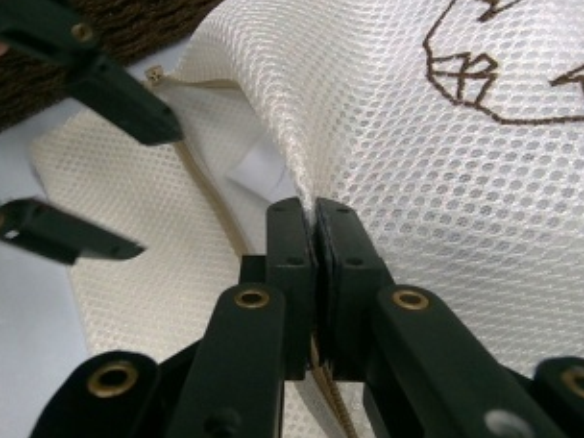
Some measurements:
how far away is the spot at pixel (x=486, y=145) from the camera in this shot 15.3 centimeters.
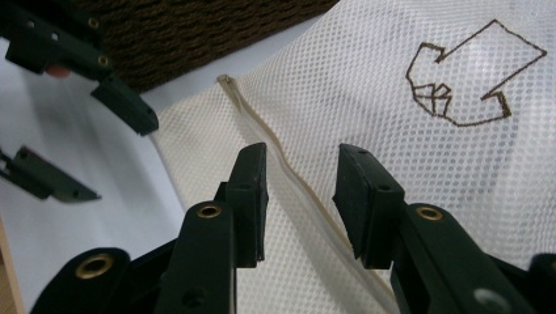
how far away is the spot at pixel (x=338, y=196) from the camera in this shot 10.3 centimeters.
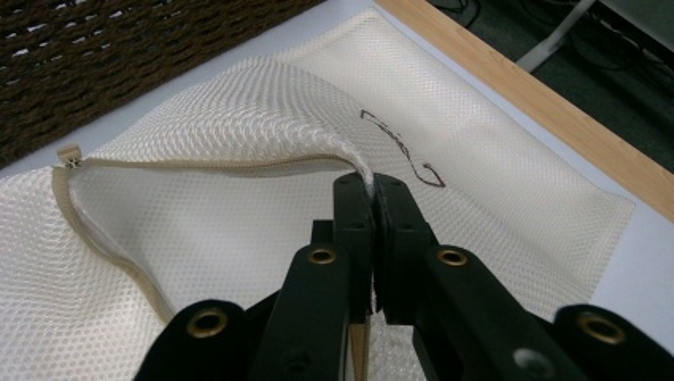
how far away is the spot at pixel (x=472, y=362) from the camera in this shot 5.3 centimeters.
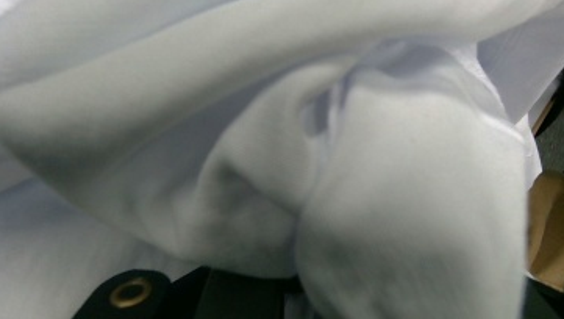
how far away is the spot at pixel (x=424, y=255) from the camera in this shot 6.0 centimeters.
